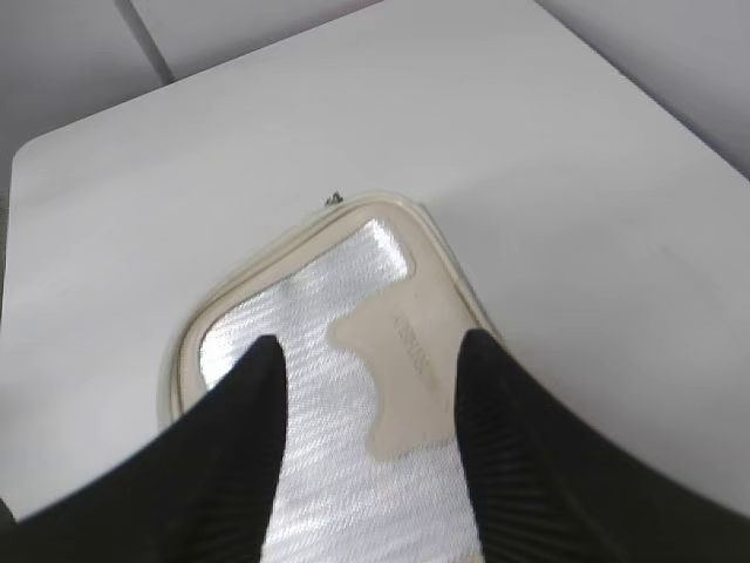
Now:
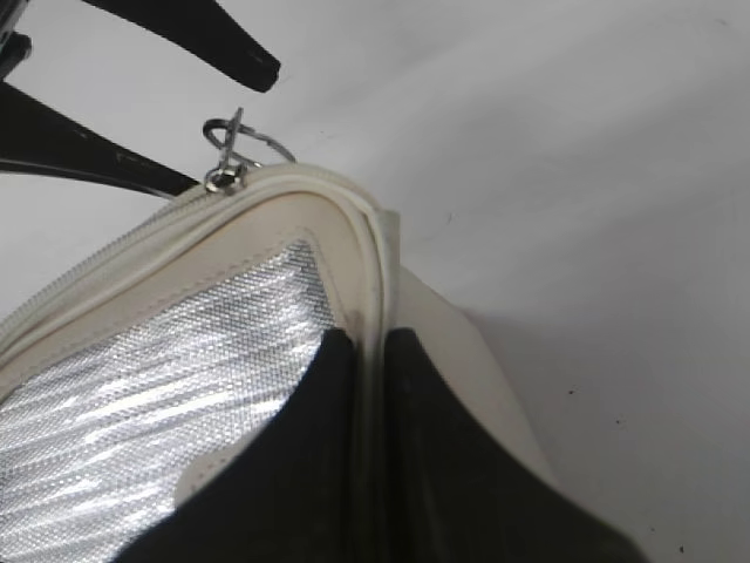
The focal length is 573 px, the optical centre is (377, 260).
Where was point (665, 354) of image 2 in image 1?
[550, 317]
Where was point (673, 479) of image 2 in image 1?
[564, 377]
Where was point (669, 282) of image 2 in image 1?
[548, 281]
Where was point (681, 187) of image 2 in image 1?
[547, 234]
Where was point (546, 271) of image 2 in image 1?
[480, 283]
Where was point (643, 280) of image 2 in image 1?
[534, 282]
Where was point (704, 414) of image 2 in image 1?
[575, 343]
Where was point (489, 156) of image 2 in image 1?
[437, 226]
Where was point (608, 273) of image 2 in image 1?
[515, 281]
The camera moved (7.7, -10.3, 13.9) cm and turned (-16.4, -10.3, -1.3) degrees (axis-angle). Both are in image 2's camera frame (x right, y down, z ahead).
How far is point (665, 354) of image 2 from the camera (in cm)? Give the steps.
Same point in image 1: (550, 317)
Lens distortion: small
Corrected for the turn = (550, 317) rotated by (16.4, 10.3, 1.3) degrees = (674, 155)
Disparity in y = 155 - 354 = -199 px
Pixels from centre = 155 - 260 = -105 px
Depth = (focal length * move down - pixels from centre * move ahead) / disparity = (573 * (-10.3) - (-105) * 13.9) / (-199) = (-5901.9 - (-1459.5)) / (-199) = -4442.4 / (-199) = 22.3 cm
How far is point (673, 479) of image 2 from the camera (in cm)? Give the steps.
Same point in image 1: (564, 377)
Lens distortion: small
Corrected for the turn = (564, 377) rotated by (16.4, 10.3, 1.3) degrees = (681, 219)
Disparity in y = 219 - 479 = -260 px
Pixels from centre = 219 - 260 = -41 px
Depth = (focal length * move down - pixels from centre * move ahead) / disparity = (573 * (-10.3) - (-41) * 13.9) / (-260) = (-5901.9 - (-569.9)) / (-260) = -5332 / (-260) = 20.5 cm
